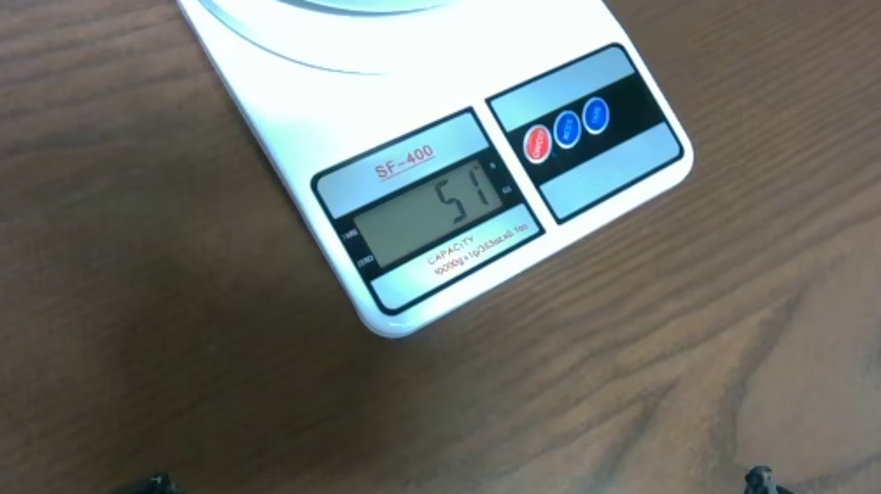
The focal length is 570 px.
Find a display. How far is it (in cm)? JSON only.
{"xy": [456, 198], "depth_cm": 20.4}
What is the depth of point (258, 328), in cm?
19.7
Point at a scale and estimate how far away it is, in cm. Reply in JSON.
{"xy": [468, 130], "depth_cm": 21.0}
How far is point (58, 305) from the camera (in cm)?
18.8
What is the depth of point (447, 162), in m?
0.206
